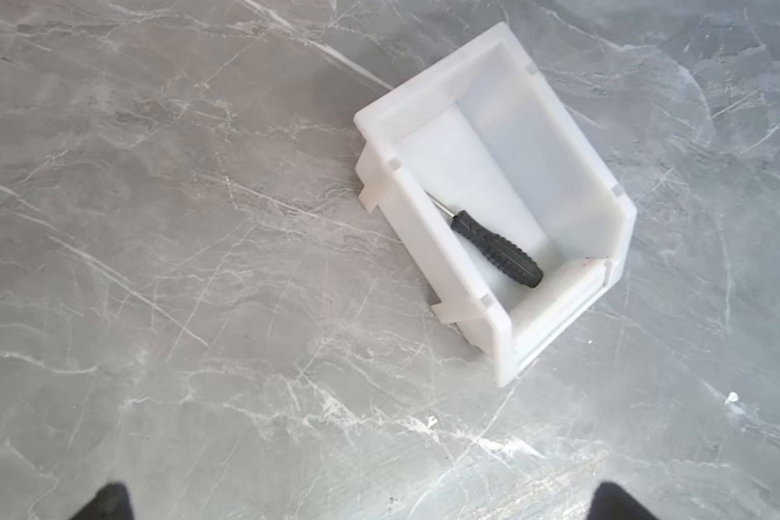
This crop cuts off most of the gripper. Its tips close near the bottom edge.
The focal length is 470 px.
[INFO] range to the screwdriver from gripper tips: 0.26 metres.
